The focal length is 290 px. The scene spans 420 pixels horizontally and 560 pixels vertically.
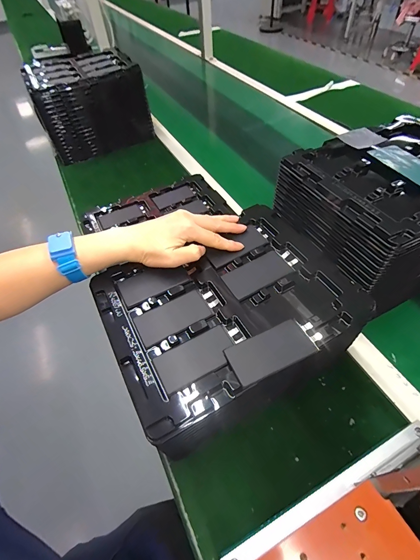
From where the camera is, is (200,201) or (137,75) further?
(137,75)

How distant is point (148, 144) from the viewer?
832 mm

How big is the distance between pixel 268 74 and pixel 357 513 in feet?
5.23

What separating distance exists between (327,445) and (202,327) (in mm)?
222

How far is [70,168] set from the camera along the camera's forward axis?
81.4 centimetres

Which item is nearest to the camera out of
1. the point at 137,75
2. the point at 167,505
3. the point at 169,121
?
the point at 167,505

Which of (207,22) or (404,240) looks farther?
(207,22)

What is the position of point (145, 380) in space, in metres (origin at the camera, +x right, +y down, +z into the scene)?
(-0.064, 0.099, 0.288)

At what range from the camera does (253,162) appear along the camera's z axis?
1.14 m

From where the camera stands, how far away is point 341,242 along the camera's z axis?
1.274ft

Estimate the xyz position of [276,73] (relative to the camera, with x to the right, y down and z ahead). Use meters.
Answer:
(0.302, -0.944, 1.343)

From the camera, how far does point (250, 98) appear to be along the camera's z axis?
1.11 metres

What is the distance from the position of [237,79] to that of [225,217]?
106.7cm

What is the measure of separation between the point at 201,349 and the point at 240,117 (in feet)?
2.86

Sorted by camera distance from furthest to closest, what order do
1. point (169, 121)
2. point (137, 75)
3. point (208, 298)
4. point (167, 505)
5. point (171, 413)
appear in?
point (169, 121), point (137, 75), point (167, 505), point (208, 298), point (171, 413)

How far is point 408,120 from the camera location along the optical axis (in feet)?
1.58

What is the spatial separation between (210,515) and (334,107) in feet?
3.81

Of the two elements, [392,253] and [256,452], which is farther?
[256,452]

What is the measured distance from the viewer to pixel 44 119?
714 mm

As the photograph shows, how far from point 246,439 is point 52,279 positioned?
310mm

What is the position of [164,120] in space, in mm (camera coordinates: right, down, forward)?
(-183, -640, 1176)

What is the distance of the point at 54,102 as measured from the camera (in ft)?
2.30

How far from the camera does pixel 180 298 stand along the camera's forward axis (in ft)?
1.17
